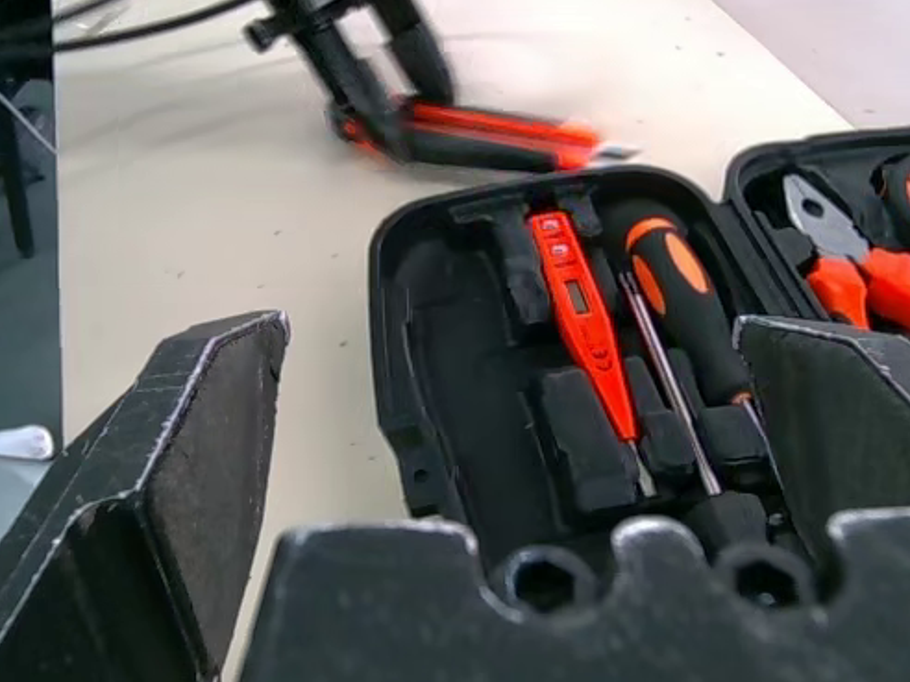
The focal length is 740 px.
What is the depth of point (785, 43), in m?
0.43
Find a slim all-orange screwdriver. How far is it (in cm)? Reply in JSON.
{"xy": [574, 309], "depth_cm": 27.0}
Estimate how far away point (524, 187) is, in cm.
30.3
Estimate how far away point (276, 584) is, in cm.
4.8
